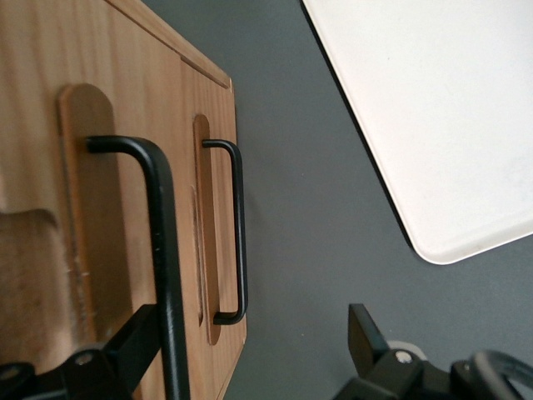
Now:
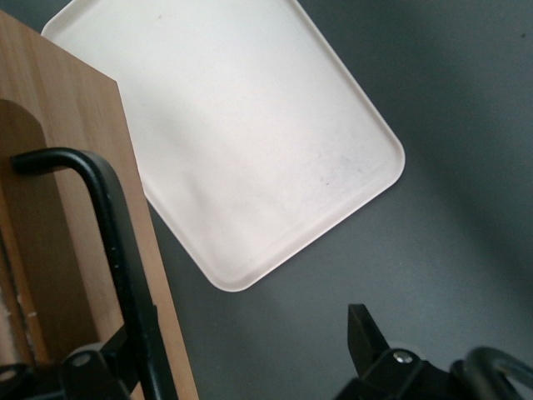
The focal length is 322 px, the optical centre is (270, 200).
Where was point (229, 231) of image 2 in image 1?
[445, 203]
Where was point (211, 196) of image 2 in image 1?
[437, 165]
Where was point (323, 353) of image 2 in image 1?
[504, 343]
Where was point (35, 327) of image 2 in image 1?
moved
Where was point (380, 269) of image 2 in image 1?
out of view
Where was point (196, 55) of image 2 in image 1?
[465, 13]
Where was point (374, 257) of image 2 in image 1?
out of view
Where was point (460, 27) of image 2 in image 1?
out of view
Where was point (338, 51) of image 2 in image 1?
out of view
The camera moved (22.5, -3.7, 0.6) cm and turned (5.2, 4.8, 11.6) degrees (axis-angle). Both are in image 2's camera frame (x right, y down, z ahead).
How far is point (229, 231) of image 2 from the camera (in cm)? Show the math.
Match in image 1: (445, 203)
Lens distortion: small
With the camera's turn undone = (445, 203) rotated by (-5.2, -4.8, -11.6) degrees = (412, 200)
Parallax in x = 412 - 229 = 183 px
Pixels from centre = 412 - 270 = 142 px
Depth = (focal length * move right - pixels from centre * move ahead) / parallax = (322 * 22.5 - 142 * 0.6) / 183 = (7245 - 85.2) / 183 = 7159.8 / 183 = 39.1 cm
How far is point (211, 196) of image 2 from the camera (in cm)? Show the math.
Match in image 1: (437, 165)
Lens distortion: small
With the camera's turn undone = (437, 165) rotated by (-5.2, -4.8, -11.6) degrees = (396, 166)
Parallax in x = 396 - 211 = 185 px
Pixels from centre = 396 - 270 = 126 px
Depth = (focal length * move right - pixels from centre * move ahead) / parallax = (322 * 22.5 - 126 * 0.6) / 185 = (7245 - 75.6) / 185 = 7169.4 / 185 = 38.8 cm
